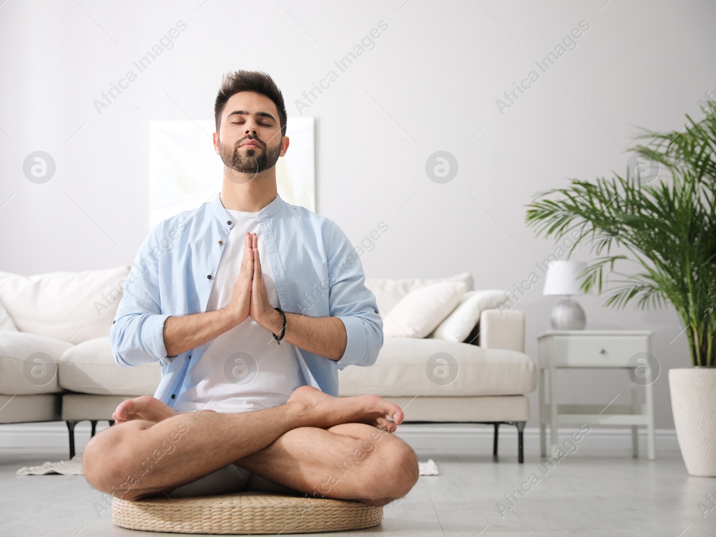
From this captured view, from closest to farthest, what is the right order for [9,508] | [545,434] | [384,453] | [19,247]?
[384,453] → [9,508] → [545,434] → [19,247]

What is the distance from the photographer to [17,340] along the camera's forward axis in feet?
9.34

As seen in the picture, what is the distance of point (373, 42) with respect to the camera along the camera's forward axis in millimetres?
4292

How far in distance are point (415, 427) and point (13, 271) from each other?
8.48 ft

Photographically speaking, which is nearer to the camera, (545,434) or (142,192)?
(545,434)

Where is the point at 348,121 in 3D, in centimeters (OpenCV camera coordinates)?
(-6, -90, 426)

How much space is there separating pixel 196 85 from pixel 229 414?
3299 mm

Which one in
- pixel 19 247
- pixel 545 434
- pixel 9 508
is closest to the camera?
pixel 9 508

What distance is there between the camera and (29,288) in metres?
3.66

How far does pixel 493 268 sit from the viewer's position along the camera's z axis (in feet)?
13.6

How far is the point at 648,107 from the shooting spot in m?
4.20

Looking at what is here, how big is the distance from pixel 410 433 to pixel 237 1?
2.84 metres

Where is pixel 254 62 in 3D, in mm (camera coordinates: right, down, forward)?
(-643, -1277, 4295)

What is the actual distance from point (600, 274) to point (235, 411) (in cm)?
263

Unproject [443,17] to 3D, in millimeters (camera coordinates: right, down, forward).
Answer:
(523, -1544, 4291)

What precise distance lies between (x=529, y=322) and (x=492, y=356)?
3.64 ft

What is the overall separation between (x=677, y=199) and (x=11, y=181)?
373 cm

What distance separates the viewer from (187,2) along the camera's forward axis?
14.3 ft

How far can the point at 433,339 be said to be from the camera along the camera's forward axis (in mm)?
3324

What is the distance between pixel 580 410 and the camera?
371cm

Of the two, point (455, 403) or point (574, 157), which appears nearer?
point (455, 403)

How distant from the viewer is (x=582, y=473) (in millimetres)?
2695

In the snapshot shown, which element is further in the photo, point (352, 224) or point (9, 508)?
point (352, 224)
